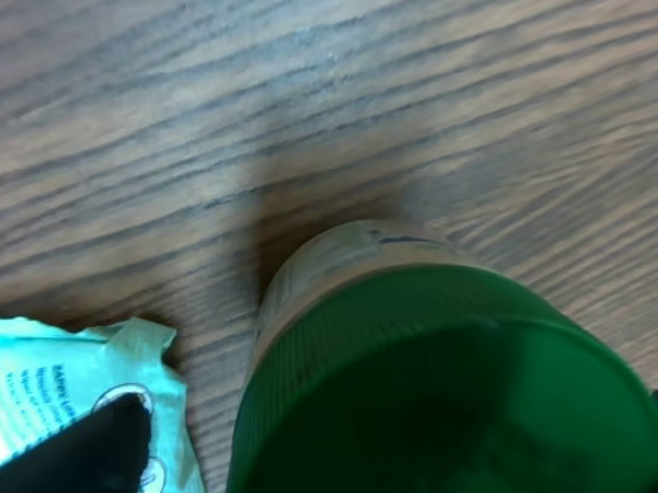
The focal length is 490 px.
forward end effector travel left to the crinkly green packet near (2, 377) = 0.011 metres
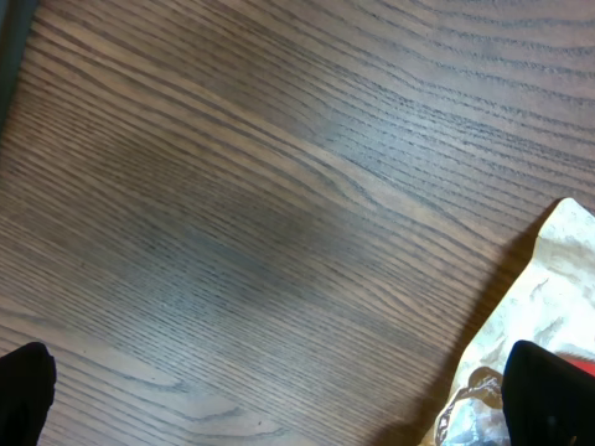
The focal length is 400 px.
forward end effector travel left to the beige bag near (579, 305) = 0.087 metres
